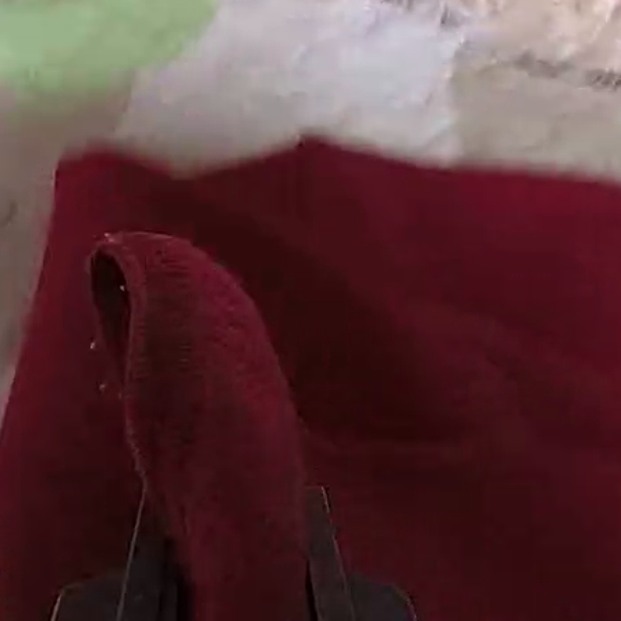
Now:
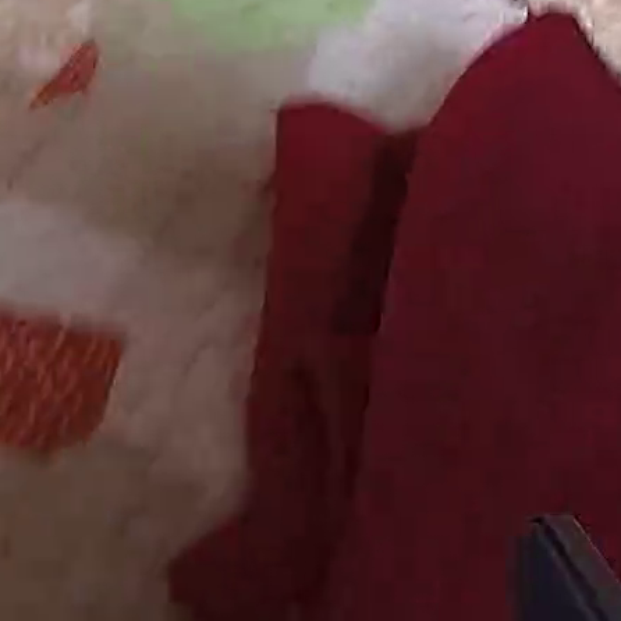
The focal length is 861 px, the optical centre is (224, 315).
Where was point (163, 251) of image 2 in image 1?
out of view
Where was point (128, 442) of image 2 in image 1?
out of view
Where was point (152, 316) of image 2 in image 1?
out of view
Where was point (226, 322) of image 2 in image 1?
out of view
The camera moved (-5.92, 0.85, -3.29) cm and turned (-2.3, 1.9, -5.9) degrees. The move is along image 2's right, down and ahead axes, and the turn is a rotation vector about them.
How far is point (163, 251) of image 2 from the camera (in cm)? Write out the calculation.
In image 1: out of view, so can't triangulate
Depth ~ 22.4 cm
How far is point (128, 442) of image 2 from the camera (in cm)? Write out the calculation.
In image 1: out of view, so can't triangulate
Depth ~ 18.8 cm
